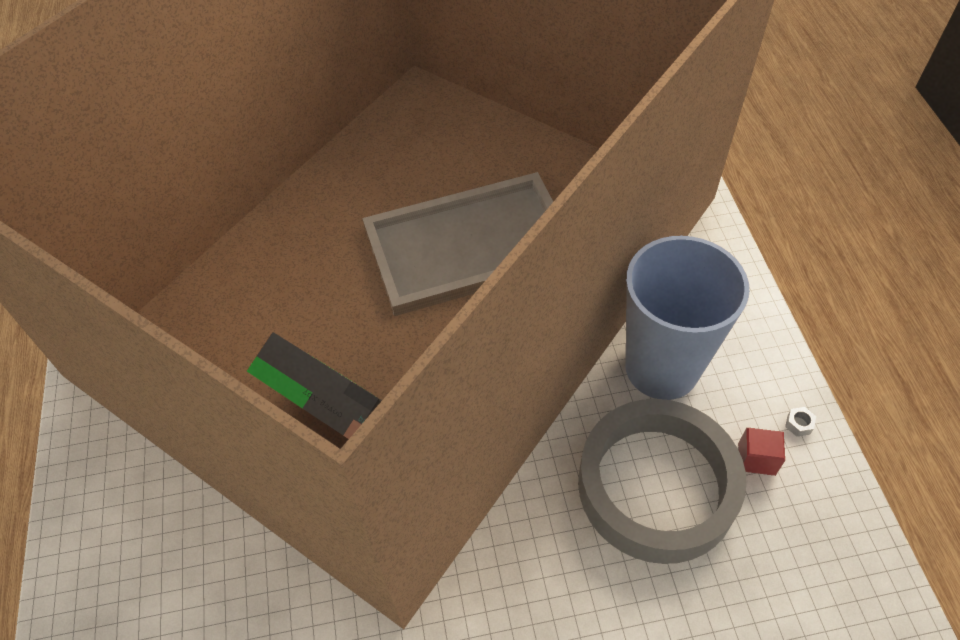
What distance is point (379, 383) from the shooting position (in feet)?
1.852

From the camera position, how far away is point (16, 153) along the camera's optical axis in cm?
46.3

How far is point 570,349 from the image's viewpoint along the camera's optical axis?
494 millimetres

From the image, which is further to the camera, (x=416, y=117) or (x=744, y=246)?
(x=416, y=117)

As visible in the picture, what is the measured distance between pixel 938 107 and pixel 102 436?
1.681 meters

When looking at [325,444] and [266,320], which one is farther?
[266,320]

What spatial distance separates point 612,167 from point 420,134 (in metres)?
0.337

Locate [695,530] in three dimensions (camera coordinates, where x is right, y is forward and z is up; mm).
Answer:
(124, 479, -121)

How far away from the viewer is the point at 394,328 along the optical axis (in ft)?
1.935

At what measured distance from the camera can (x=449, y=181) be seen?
0.670 m

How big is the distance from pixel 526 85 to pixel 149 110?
0.986 ft

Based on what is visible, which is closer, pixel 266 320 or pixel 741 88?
pixel 741 88

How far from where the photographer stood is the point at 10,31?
6.246 feet

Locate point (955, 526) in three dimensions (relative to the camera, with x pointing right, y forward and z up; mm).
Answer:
(679, 1190, -295)

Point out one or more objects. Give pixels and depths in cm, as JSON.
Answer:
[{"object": "cup", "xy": [682, 298], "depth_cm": 54.6}, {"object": "block", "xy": [762, 451], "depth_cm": 50.6}]

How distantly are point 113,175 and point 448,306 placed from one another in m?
0.236

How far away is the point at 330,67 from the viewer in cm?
65.6

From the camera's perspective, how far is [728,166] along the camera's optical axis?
5.268 feet
